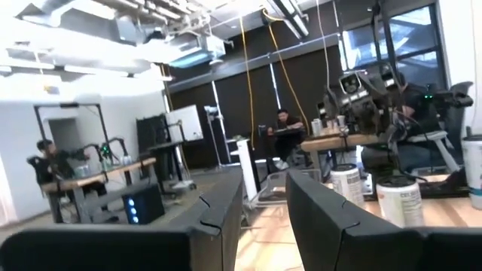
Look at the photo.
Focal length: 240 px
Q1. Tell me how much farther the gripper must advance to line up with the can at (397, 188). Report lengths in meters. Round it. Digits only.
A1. 0.22

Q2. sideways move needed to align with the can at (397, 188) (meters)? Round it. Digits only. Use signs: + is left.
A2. -0.22

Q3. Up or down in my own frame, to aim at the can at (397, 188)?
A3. down

